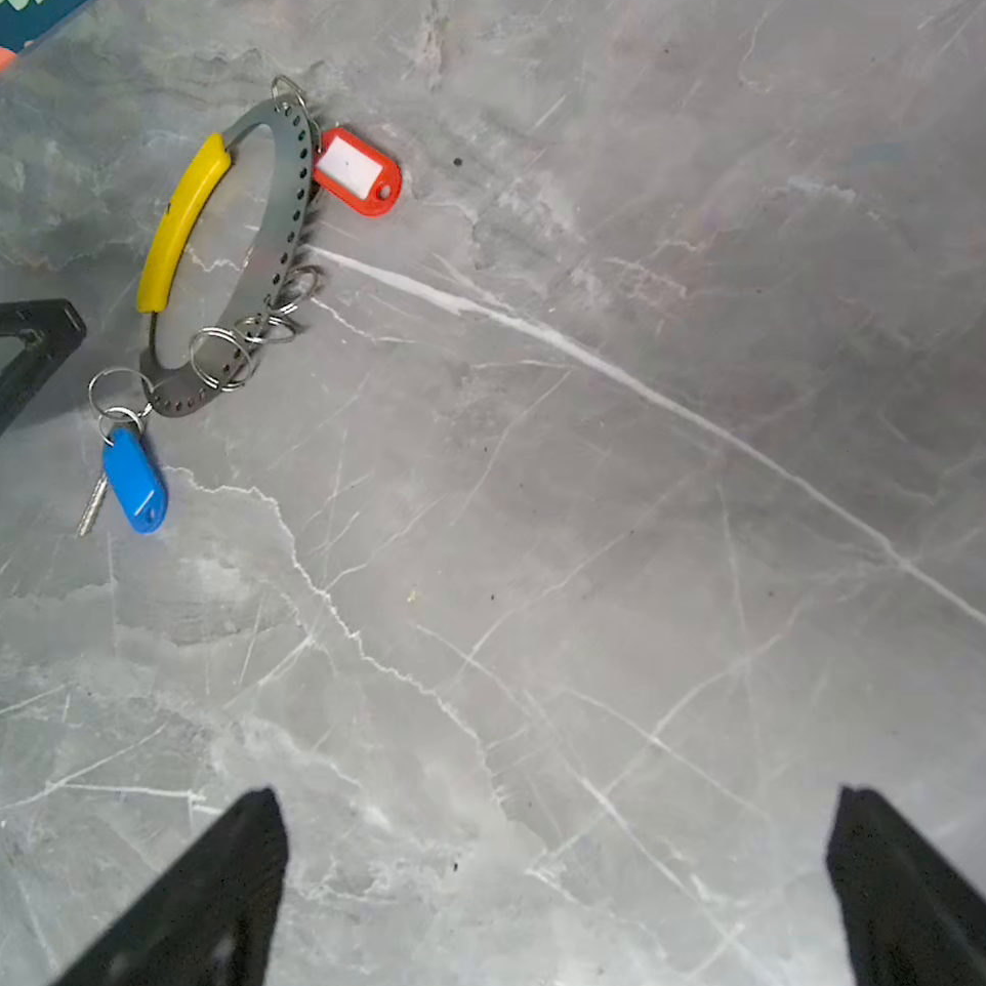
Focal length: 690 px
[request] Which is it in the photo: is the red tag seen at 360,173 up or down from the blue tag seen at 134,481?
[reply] up
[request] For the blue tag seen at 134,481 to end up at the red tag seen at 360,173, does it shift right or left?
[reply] right
